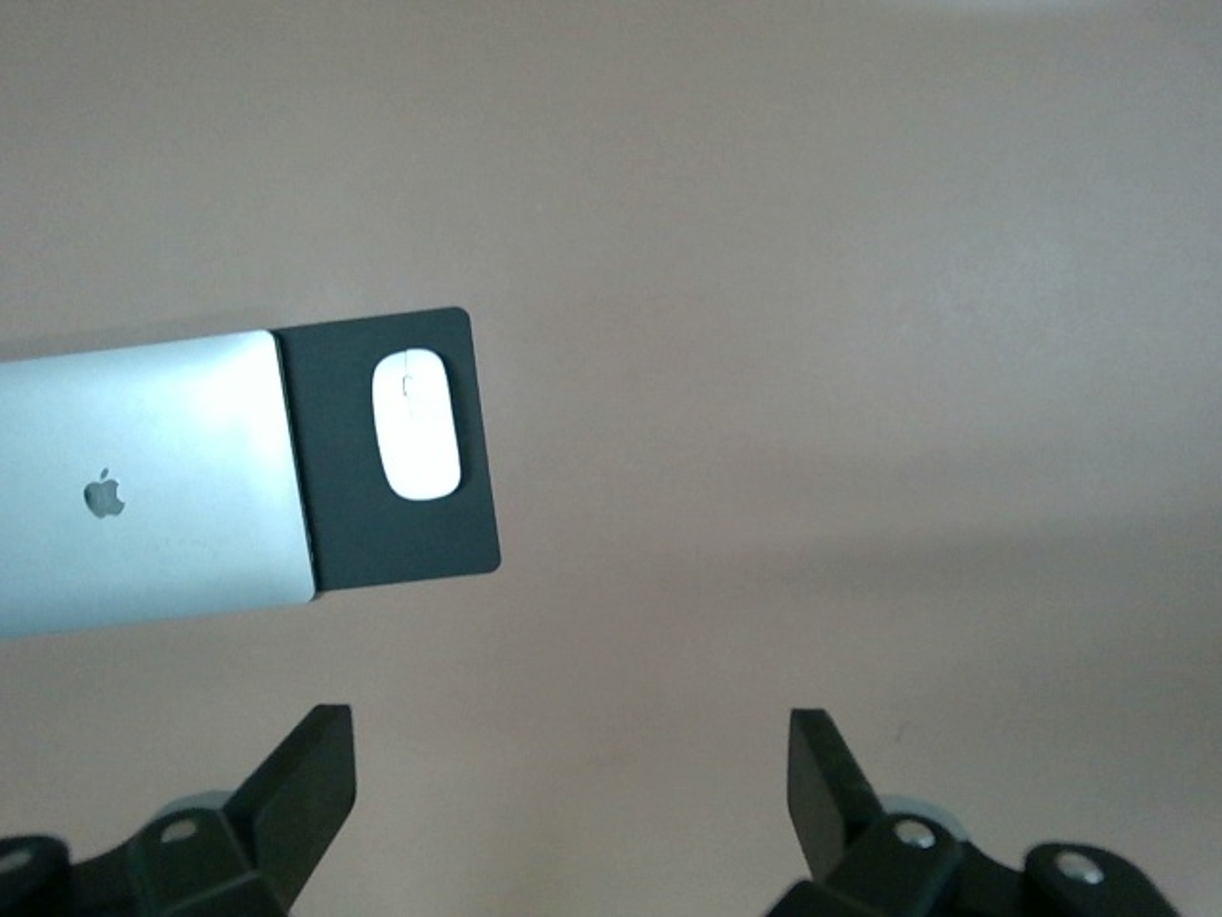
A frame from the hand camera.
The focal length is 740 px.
The white mouse has a width of 59mm.
The 3D distance between the closed silver laptop near (142, 490) and the white mouse near (415, 423) comes to 218mm.
Measured along its longest side, the white mouse is about 113mm.
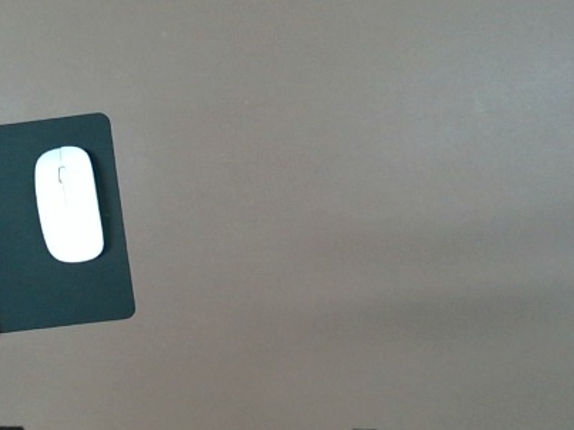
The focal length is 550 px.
The mouse has a width of 61mm.
Measured along its longest side, the mouse is about 113mm.
